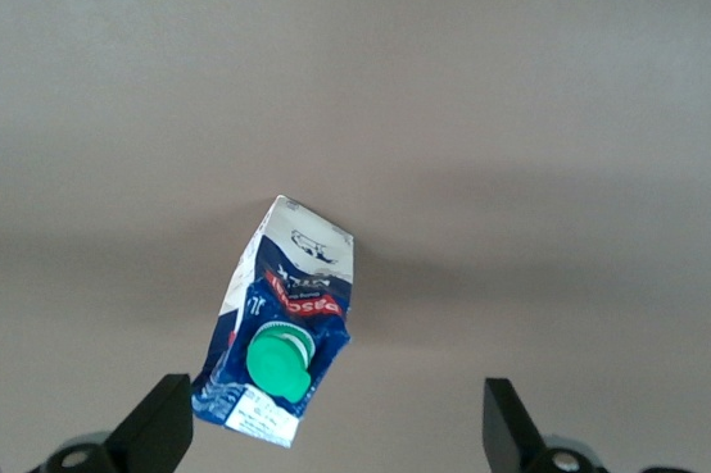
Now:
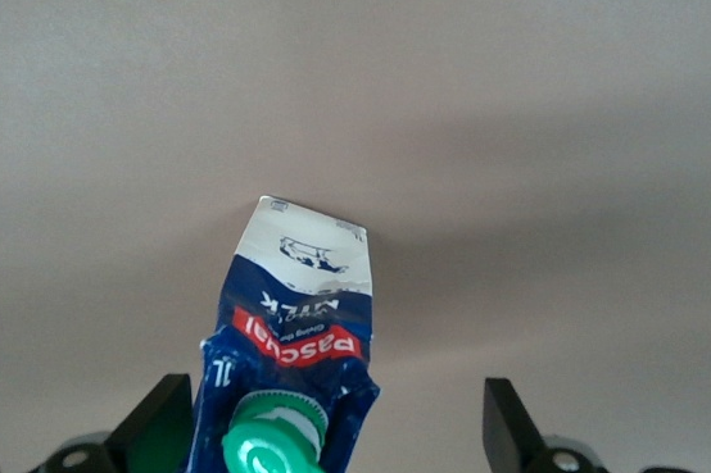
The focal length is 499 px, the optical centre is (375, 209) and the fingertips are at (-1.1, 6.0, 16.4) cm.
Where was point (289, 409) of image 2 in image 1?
[293, 336]
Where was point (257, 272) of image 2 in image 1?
[276, 250]
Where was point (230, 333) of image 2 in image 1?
[264, 283]
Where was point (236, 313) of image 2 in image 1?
[267, 272]
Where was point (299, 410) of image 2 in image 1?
[299, 338]
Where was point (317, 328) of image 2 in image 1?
[314, 294]
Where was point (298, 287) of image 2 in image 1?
[301, 267]
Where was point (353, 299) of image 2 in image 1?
[339, 282]
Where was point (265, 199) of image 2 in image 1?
[281, 198]
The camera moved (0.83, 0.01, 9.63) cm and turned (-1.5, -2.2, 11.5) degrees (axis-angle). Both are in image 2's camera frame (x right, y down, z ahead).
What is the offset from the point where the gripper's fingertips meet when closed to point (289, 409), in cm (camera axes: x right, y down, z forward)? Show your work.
Same point in image 1: (293, 336)
Lens distortion: small
Without the rotation = (293, 336) rotated by (1.5, 2.2, -11.5) degrees = (338, 333)
Shift in y = 333 − 409 = -76 px
Pixels from centre = 333 − 209 = 124 px
Depth = (focal length × move down − pixels from centre × move ahead) / shift = (499 × 0.01 − 124 × 9.63) / (-76) = (4.99 − 1194.12) / (-76) = -1189.13 / (-76) = 15.6 cm
Right of the camera = (x − centre x) × depth / focal length = (289 − 375) × 15.6 / 499 = -2.7 cm
Down from the camera = (y − centre y) × depth / focal length = (409 − 209) × 15.6 / 499 = 6.3 cm
From the fingertips = (right, down, depth) − fingertips = (-2.7, 6.3, 15.6) − (-1.1, 6.0, 16.4) = (-1.6, 0.3, -0.8) cm
Would closing now pinch that exact spot? yes
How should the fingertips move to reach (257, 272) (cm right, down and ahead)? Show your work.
Same point in image 1: (276, 250)
Lens distortion: small
Without the rotation = (276, 250) rotated by (1.5, 2.2, -11.5) degrees = (305, 254)
Shift in x = 305 − 257 = 48 px
Pixels from centre = 305 − 375 = -70 px
Depth = (focal length × move right − pixels from centre × move ahead) / shift = (499 × 0.83 − (-70) × 9.63) / 48 = (414.17 − (-674.1)) / 48 = 1088.27 / 48 = 22.7 cm
Right of the camera = (x − centre x) × depth / focal length = (257 − 375) × 22.7 / 499 = -5.4 cm
Down from the camera = (y − centre y) × depth / focal length = (272 − 209) × 22.7 / 499 = 2.9 cm
From the fingertips = (right, down, depth) − fingertips = (-5.4, 2.9, 22.7) − (-1.1, 6.0, 16.4) = (-4.3, -3.1, 6.3) cm
Would closing now pinch that exact spot? no
